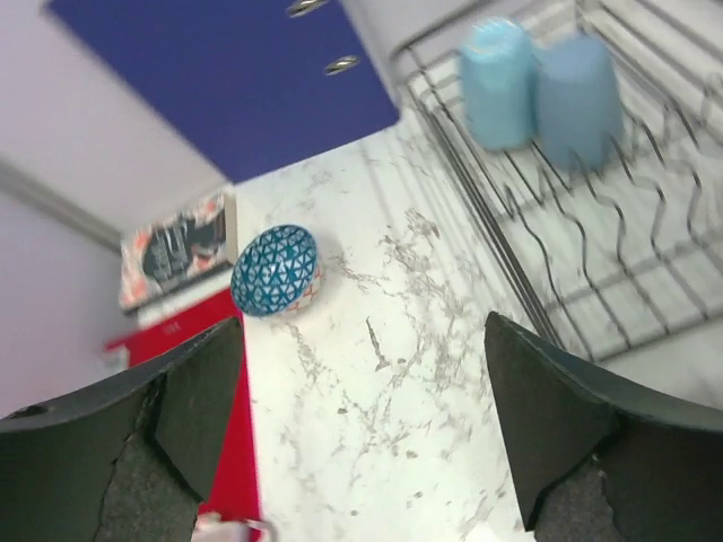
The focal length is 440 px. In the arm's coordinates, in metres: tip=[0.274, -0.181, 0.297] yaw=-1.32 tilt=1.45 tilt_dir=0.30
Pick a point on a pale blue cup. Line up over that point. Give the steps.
Pale blue cup: pixel (578, 106)
Where the gripper would land: (502, 458)
Offset right in the image: about 0.125 m
Offset up in the image: about 0.259 m
Image right, in the arm's axes = (cos(yaw), sin(yaw)) = (cos(-1.32), sin(-1.32)) = (0.248, -0.969)
Image up, in the arm's axes = (-sin(yaw), cos(yaw)) = (0.969, 0.248)
Move = offset right * image right + offset up * image up = 0.125 * (0.248, -0.969) + 0.259 * (0.969, 0.248) = (0.282, -0.057) m
New position = tip + move = (0.274, -0.181) + (0.282, -0.057) = (0.556, -0.238) m
Length of the move = sqrt(0.282^2 + (-0.057)^2) = 0.288 m
Lined up before the move (within 0.02 m)? 0.288 >= 0.02, so no
